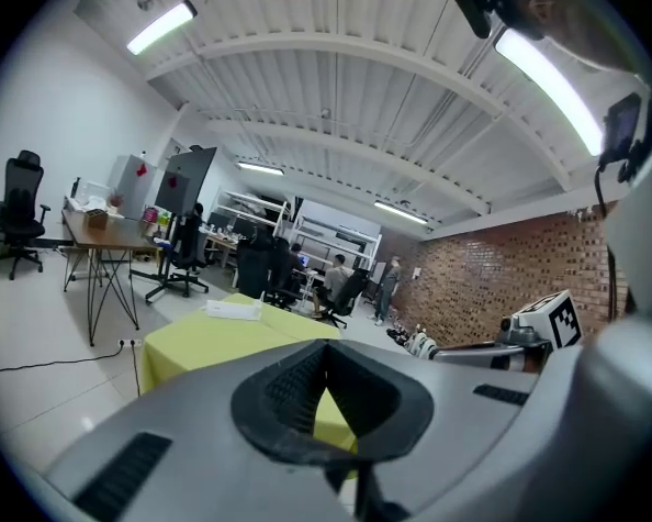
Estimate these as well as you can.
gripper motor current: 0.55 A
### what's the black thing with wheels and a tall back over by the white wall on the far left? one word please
chair

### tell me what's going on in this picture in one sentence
a wide-angle view from a gripper shows a workspace with a yellow-covered table, office chairs, a few people in the background, a brick wall and a white ribbed ceiling.

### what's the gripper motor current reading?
the gripper motor current is 0.55 A.

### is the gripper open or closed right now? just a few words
it looks open

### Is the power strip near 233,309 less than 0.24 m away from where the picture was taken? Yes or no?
no

